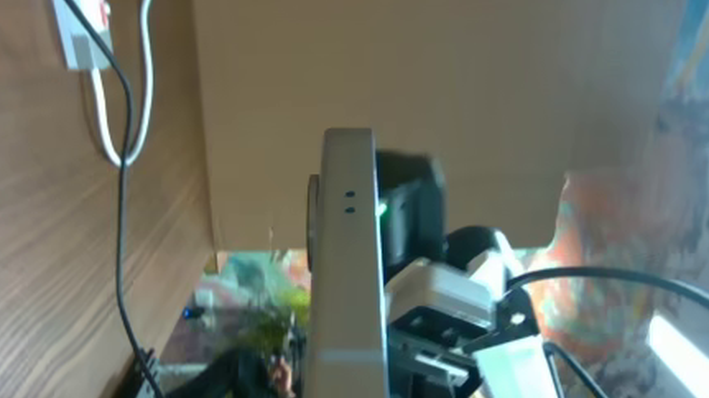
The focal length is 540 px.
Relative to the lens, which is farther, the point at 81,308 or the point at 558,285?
the point at 558,285

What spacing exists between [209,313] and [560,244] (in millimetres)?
1788

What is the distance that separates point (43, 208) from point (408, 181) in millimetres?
301

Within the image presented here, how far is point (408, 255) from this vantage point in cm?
35.0

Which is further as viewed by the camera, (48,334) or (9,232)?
(48,334)

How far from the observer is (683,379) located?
7.770 ft

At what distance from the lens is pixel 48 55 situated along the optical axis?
1.427 feet

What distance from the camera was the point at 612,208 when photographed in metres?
2.659

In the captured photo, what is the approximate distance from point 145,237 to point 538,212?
0.694m

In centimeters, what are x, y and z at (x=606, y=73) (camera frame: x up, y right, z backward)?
(20.7, 41.5, -89.9)

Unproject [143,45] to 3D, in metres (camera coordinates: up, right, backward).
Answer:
(0.181, -0.249, -0.635)

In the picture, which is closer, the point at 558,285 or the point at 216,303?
the point at 216,303

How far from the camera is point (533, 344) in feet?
1.244

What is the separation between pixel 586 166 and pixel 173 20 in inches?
28.54

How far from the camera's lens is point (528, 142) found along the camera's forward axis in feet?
3.078

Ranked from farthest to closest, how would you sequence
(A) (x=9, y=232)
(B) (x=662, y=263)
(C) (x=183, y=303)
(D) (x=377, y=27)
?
(B) (x=662, y=263) → (D) (x=377, y=27) → (C) (x=183, y=303) → (A) (x=9, y=232)

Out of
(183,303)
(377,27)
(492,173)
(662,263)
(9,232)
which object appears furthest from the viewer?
(662,263)

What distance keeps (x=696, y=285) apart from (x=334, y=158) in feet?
10.662

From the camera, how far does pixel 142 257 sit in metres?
0.640

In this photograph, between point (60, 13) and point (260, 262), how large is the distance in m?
2.127

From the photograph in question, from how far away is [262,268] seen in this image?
8.276 feet

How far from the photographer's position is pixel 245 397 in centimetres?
163.3

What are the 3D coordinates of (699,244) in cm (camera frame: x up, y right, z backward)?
(-23.2, 176.5, -272.4)
